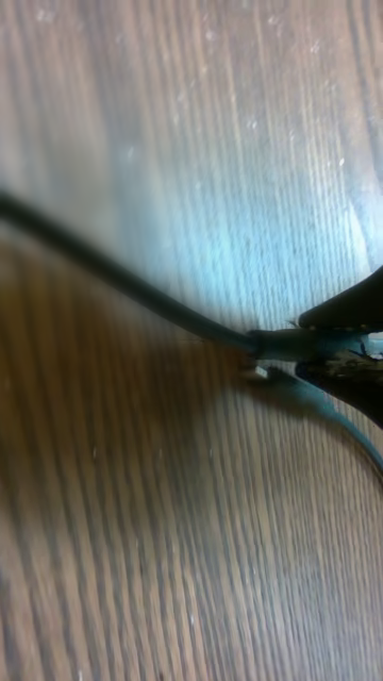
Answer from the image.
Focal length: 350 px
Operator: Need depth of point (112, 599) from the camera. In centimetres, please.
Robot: Approximately 8.6 cm.
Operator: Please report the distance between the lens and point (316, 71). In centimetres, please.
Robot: The camera is 11.6 cm from point (316, 71).
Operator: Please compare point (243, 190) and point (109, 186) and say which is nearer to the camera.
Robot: Pretty sure it's point (109, 186).
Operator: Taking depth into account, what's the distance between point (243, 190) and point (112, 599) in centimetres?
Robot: Looks like 11.6 cm.
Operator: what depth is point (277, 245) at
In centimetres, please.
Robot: 11.0 cm, roughly.
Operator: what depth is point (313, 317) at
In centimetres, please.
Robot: I'd say 8.0 cm.
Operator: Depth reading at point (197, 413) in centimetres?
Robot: Approximately 9.7 cm.
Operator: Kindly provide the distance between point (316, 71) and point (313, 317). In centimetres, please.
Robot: It's about 9.4 cm.
